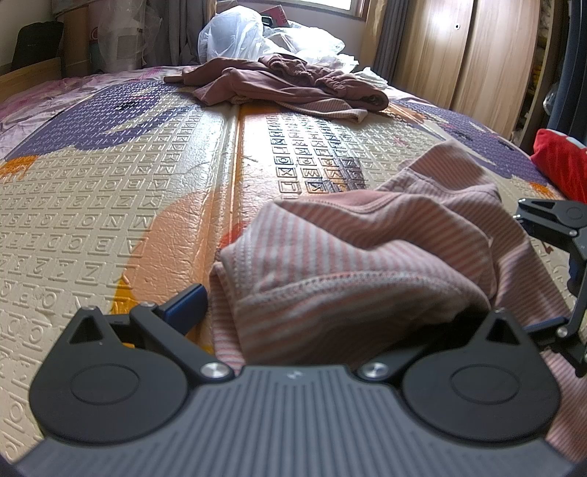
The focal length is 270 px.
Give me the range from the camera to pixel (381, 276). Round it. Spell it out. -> Eight centimetres.
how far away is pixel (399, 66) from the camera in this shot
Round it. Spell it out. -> One hundred sixty-four centimetres.
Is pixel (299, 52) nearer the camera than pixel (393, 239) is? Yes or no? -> No.
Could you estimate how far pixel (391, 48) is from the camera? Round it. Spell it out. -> One hundred fifty-eight centimetres.
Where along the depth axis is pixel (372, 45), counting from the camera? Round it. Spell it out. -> One hundred fifty-nine centimetres.
